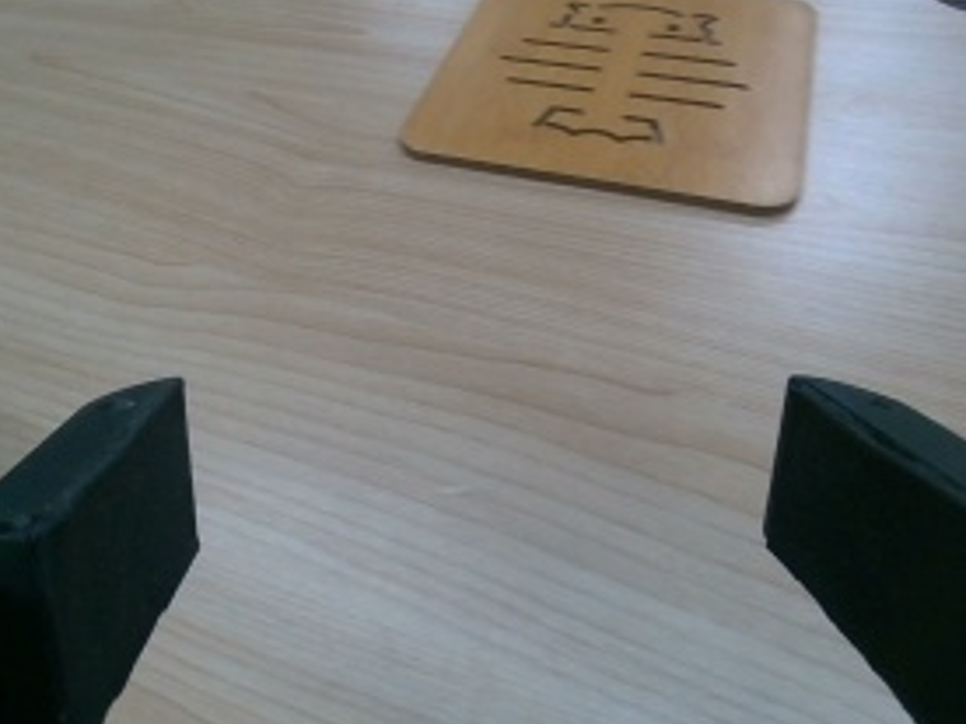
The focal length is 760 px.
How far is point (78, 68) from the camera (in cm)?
33.9
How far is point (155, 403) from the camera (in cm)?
8.6
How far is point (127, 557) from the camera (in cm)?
7.7
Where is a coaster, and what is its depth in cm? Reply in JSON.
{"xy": [617, 89], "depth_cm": 29.1}
